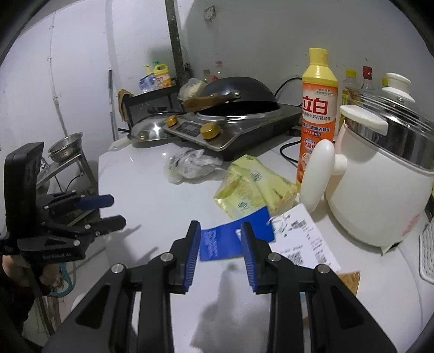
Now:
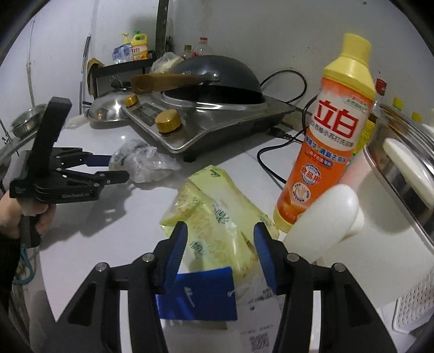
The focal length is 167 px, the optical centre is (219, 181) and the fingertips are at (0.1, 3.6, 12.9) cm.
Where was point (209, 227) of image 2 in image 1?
[250, 190]
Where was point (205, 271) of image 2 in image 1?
[249, 215]
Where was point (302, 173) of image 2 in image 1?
[305, 145]
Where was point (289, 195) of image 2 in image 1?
[301, 165]
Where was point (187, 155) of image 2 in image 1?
[225, 154]
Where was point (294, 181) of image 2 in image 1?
[302, 153]
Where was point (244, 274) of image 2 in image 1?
[276, 208]
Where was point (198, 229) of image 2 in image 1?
[242, 194]
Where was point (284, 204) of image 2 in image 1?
[300, 172]
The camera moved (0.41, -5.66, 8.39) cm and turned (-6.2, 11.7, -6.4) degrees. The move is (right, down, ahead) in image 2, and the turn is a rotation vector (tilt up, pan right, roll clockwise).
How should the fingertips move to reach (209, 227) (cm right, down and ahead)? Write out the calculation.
Same point in image 1: (250, 190)
Lens distortion: small
Corrected for the turn = (250, 190) rotated by (6.2, -11.7, 6.4) degrees = (215, 173)
Parallax in y = 173 − 227 = -54 px
Pixels from centre = 173 − 181 = -8 px
Depth = (focal length × move down − pixels from centre × move ahead) ÷ parallax = (167 × (-5.66) − (-8) × 8.39) ÷ (-54) = (-945.22 − (-67.12)) ÷ (-54) = -878.1 ÷ (-54) = 16.3 cm
Right of the camera ≈ -1.1 cm
Down from the camera ≈ 4.6 cm
From the fingertips = (right, down, depth) − fingertips = (-1.1, 4.6, 16.3) − (0.1, 3.6, 12.9) = (-1.2, 1.0, 3.4) cm
Between the fingers? no
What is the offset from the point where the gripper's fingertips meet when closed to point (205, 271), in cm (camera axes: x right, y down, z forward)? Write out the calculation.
Same point in image 1: (249, 215)
Lens distortion: too large to triangulate
Estimated depth ≈ 12.9 cm
Right of the camera ≈ -1.2 cm
Down from the camera ≈ 7.7 cm
From the fingertips = (right, down, depth) − fingertips = (-1.2, 7.7, 12.9) − (0.1, 3.6, 12.9) = (-1.3, 4.1, 0.0) cm
Between the fingers? no
